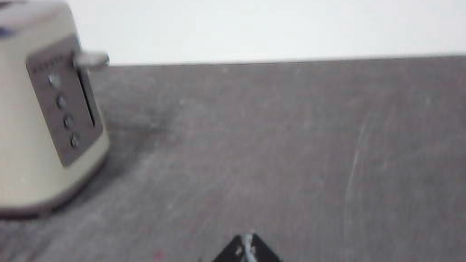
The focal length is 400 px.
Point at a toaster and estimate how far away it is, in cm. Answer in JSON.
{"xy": [19, 101], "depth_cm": 33.4}
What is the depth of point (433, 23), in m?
0.694
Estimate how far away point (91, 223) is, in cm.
38.4
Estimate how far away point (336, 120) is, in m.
0.529
